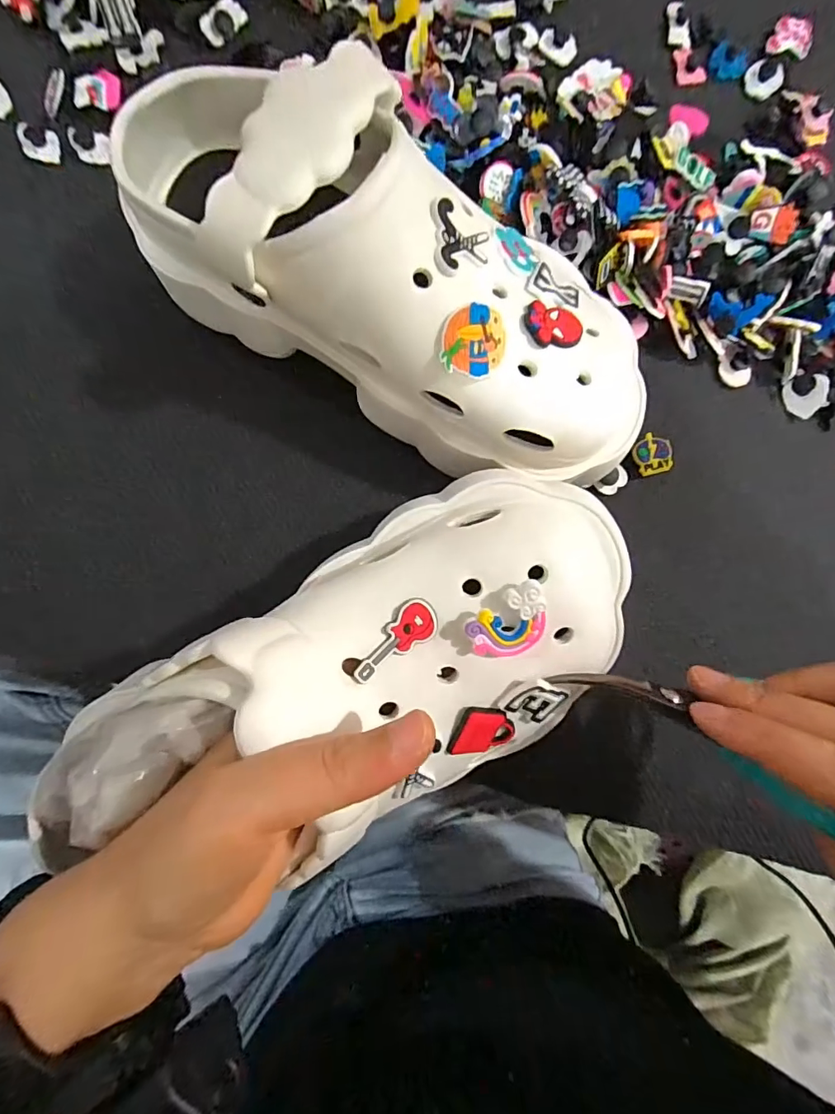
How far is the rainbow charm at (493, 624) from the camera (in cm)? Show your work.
Edge pixels: (465, 624), (546, 624)
Physical size ≈ 2.8 cm
Size in the image = 546 − 465 = 81 px
Focal length ≈ 480 px
Depth = focal length × physical size ÷ size in the image = 480 × 2.8 ÷ 81 = 16.6 cm
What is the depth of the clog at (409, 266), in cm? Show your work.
Edge pixels: (203, 67), (611, 492)
Physical size ≈ 27.8 cm
Size in the image = √((611 − 203)² + (492 − 67)²) = 589 px
Depth = focal length × physical size ÷ size in the image = 480 × 27.8 ÷ 589 = 22.7 cm
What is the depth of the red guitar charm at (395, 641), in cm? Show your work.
Edge pixels: (352, 673), (436, 617)
Physical size ≈ 3.5 cm
Size in the image = √((436 − 352)² + (673 − 617)²) = 101 px
Depth = focal length × physical size ÷ size in the image = 480 × 3.5 ÷ 101 = 16.6 cm
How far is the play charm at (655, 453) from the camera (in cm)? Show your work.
Edge pixels: (650, 432), (650, 477)
Physical size ≈ 2.6 cm
Size in the image = 477 − 432 = 45 px
Depth = focal length × physical size ÷ size in the image = 480 × 2.6 ÷ 45 = 27.7 cm
